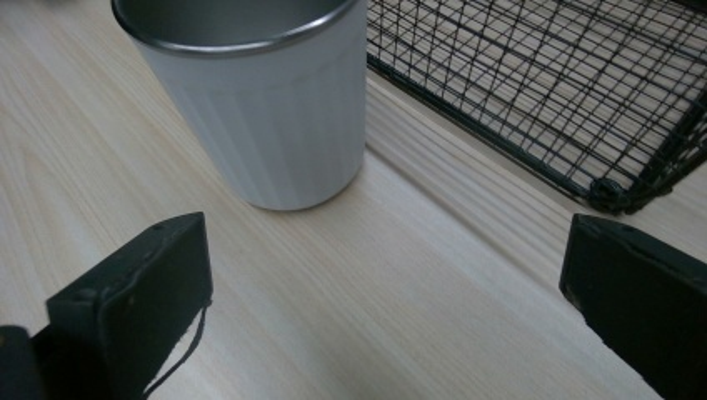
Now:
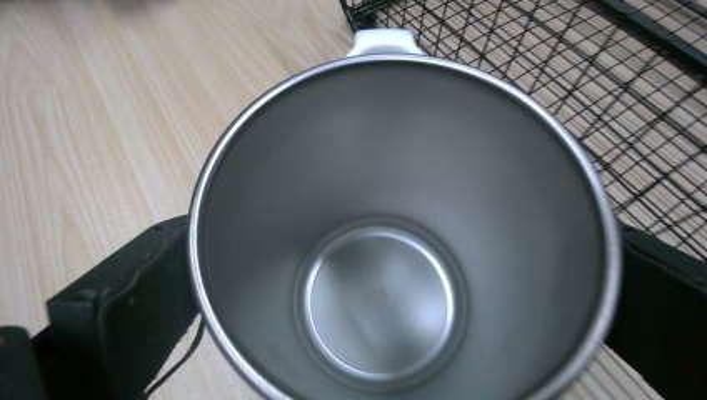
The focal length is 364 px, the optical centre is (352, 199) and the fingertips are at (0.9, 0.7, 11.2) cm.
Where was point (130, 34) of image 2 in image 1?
[63, 18]
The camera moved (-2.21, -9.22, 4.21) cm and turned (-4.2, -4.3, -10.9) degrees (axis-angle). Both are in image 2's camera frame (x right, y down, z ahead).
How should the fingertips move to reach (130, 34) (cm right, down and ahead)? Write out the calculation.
Match in image 1: (63, 18)
Lens distortion: small
Without the rotation = (63, 18) rotated by (4.2, 4.3, 10.9) degrees = (134, -55)
Parallax in y = -55 - 34 = -89 px
Pixels from centre = -55 - 199 = -254 px
Depth = (focal length * move down - pixels from centre * move ahead) / parallax = (364 * (-9.22) - (-254) * 4.21) / (-89) = (-3356.08 - (-1069.34)) / (-89) = -2286.74 / (-89) = 25.7 cm
Right of the camera ~ -15.9 cm
Down from the camera ~ -11.8 cm
Offset = (right, down, depth) - fingertips = (-15.9, -11.8, 25.7) - (0.9, 0.7, 11.2) = (-16.8, -12.5, 14.5) cm
Between the fingers? no
